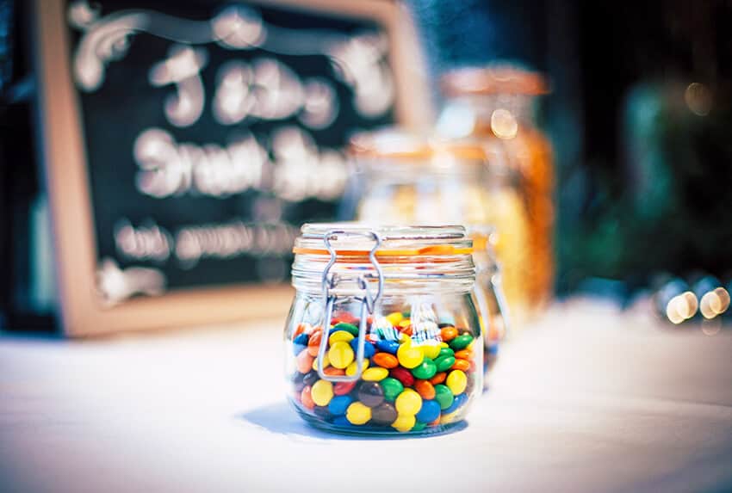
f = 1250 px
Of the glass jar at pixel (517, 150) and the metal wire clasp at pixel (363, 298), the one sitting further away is the glass jar.
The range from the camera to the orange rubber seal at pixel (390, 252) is 0.642 m.
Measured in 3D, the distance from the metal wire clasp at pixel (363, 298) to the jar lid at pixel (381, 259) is 0.024 m.
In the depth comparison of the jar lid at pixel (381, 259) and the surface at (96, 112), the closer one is the jar lid at pixel (381, 259).
